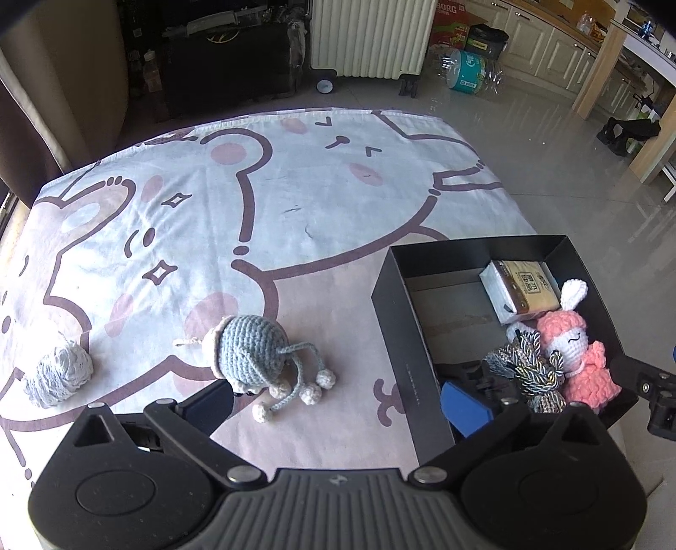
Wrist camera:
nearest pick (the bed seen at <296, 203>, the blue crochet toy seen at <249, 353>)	blue crochet toy
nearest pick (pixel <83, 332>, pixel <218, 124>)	pixel <83, 332>
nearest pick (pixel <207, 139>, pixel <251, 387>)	pixel <251, 387>
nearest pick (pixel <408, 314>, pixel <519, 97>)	pixel <408, 314>
